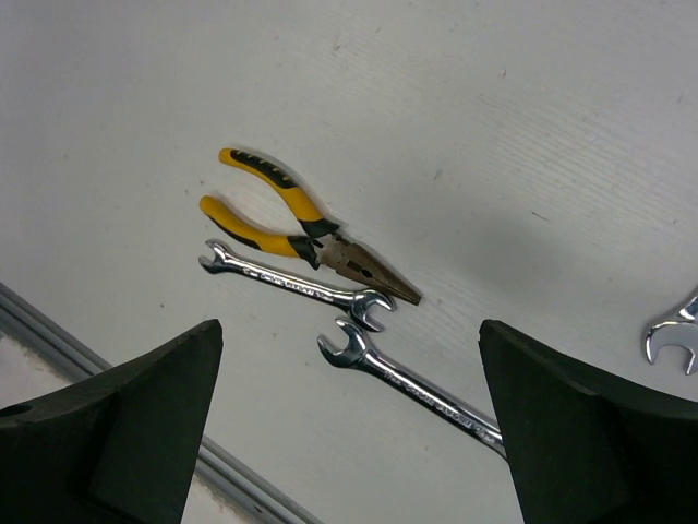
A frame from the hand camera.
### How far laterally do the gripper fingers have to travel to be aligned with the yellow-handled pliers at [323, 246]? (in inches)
0.7 inches left

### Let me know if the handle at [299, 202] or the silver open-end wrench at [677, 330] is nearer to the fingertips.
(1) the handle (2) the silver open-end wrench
1

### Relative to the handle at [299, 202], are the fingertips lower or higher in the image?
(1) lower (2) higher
1

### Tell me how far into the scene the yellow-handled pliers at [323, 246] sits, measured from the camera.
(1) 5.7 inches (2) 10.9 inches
2

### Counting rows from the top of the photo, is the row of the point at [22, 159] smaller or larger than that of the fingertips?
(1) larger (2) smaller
2

